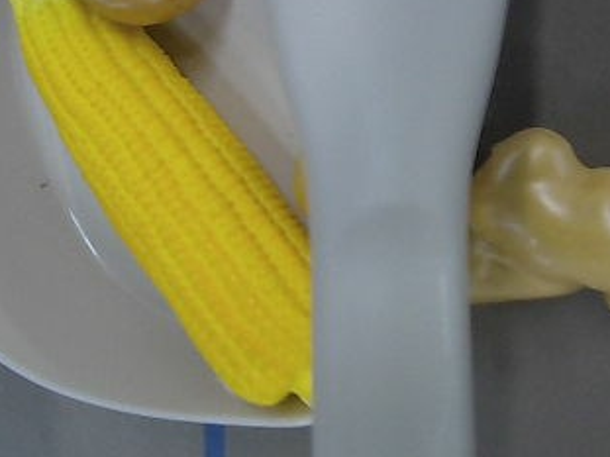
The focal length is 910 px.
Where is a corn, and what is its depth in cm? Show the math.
Pixel: (185, 195)
Opposite edges: (106, 211), (228, 129)
Span in pixels = √((228 - 106)² + (211 - 129)²) = 147 px
Real span ≈ 4.7 cm
Depth = focal length × real span / span in pixels = 910 × 4.7 / 147 = 29.1 cm
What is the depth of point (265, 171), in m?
0.296
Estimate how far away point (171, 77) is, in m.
0.294
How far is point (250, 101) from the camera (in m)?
0.303
